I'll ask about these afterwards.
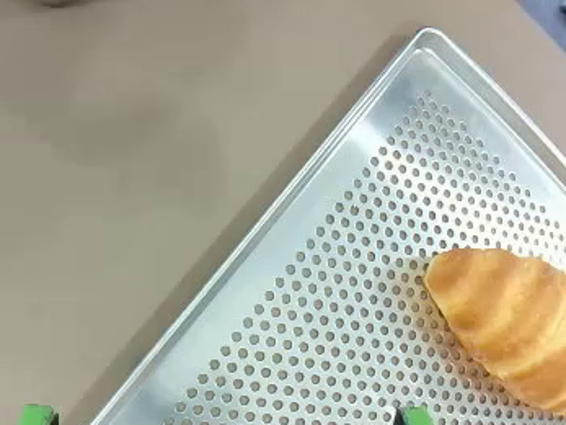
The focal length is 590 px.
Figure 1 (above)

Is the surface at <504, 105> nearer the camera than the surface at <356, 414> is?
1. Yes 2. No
2
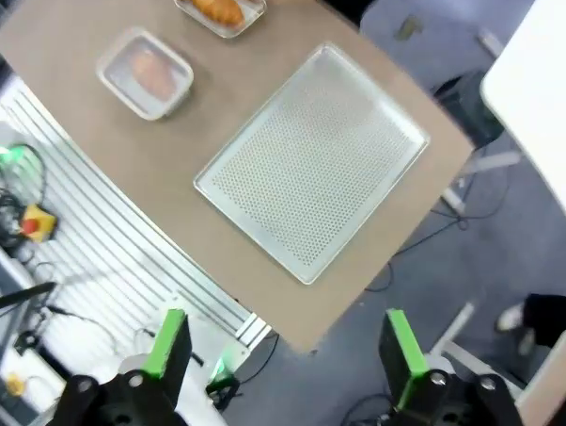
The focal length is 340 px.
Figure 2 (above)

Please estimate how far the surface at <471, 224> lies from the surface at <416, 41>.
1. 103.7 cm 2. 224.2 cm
1
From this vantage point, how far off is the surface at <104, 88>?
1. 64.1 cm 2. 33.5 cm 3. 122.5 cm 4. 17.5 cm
1
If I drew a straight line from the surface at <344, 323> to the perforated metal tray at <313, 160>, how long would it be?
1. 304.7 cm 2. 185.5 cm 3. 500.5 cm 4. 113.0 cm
4
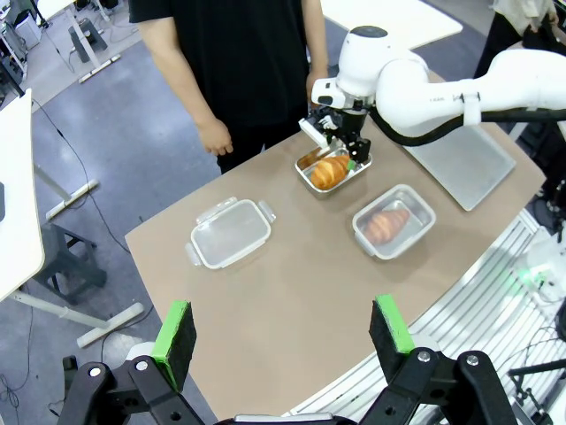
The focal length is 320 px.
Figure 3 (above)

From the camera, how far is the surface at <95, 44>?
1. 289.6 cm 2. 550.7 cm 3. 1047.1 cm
1
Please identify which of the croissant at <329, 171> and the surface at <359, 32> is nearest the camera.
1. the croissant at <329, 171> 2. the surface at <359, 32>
2
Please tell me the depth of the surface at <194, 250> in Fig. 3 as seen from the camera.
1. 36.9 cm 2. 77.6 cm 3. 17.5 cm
2
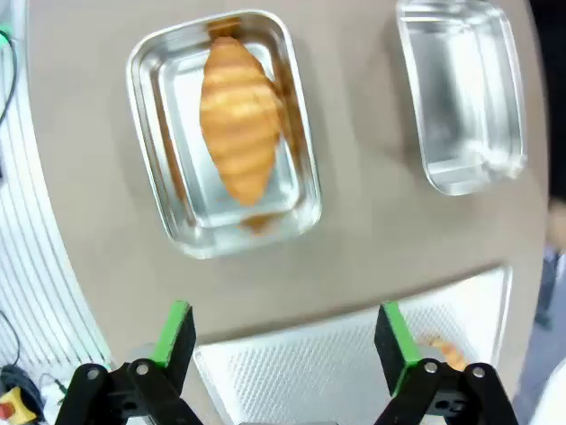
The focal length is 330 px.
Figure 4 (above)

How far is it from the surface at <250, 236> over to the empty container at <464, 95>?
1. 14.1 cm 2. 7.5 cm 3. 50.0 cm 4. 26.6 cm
4
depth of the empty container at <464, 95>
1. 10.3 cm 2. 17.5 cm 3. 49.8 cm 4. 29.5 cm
4
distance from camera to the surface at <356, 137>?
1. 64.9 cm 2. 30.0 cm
2
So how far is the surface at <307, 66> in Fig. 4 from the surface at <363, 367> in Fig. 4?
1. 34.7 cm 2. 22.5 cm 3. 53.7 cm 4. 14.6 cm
1
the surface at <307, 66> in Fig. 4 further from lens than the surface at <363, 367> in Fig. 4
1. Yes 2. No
2
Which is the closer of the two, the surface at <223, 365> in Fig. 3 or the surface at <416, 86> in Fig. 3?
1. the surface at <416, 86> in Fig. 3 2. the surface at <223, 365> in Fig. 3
1
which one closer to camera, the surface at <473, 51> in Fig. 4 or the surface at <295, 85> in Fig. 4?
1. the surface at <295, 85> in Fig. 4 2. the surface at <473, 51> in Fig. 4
1
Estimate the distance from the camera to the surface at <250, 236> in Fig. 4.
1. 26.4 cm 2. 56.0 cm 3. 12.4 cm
1
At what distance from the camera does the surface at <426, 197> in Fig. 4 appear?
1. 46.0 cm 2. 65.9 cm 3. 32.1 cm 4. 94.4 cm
3
